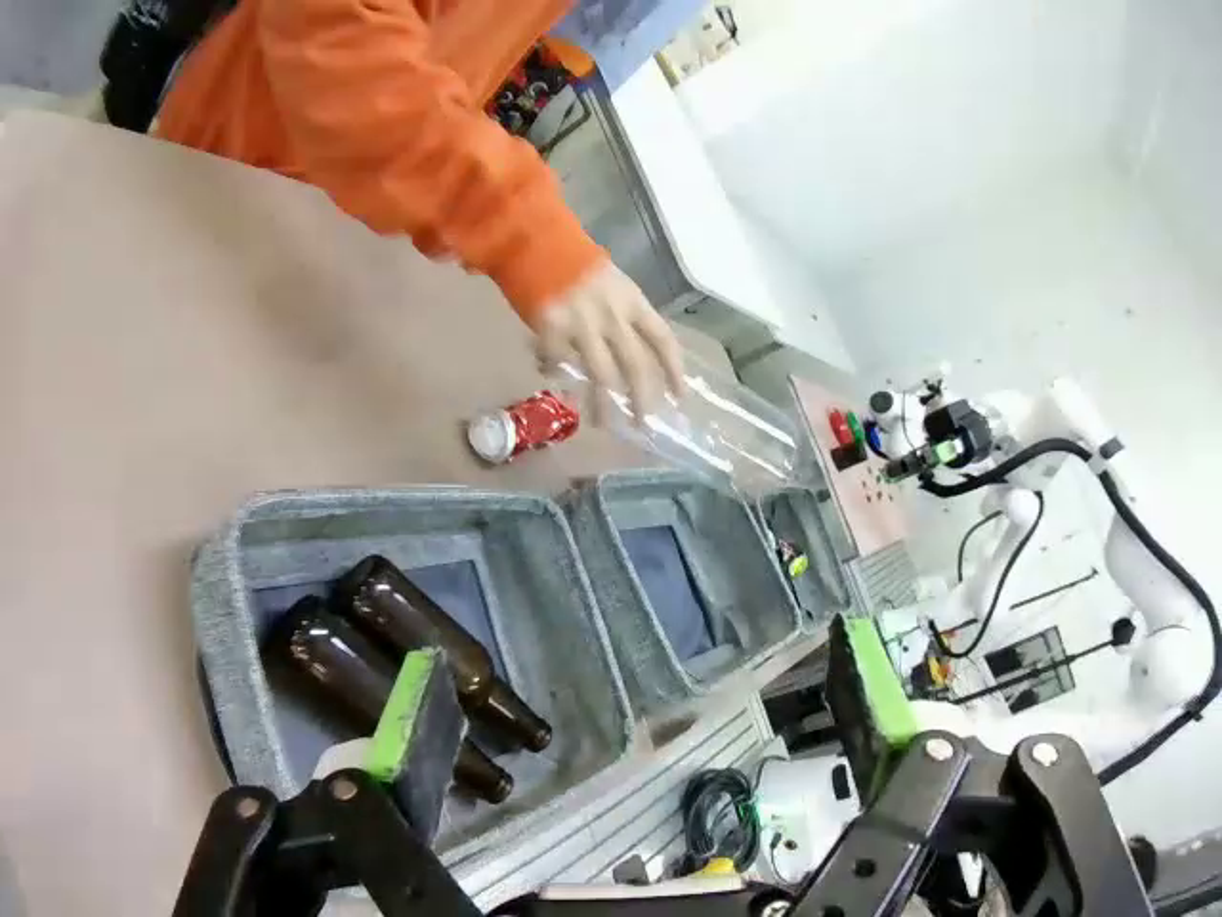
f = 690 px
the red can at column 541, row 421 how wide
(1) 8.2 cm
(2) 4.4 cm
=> (2) 4.4 cm
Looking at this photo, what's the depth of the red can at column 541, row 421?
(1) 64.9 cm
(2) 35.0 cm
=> (1) 64.9 cm
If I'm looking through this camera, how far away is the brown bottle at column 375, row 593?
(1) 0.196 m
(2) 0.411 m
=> (2) 0.411 m
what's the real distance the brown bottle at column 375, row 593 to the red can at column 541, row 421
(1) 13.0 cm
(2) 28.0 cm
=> (2) 28.0 cm
